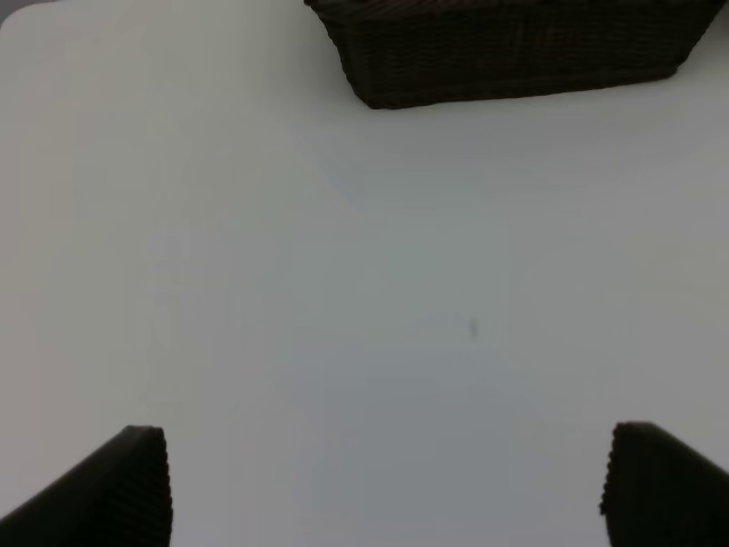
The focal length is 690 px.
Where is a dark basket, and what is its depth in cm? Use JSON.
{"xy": [513, 51], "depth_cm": 46.5}
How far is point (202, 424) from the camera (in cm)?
37.5
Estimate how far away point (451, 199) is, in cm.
45.6
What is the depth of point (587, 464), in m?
0.351
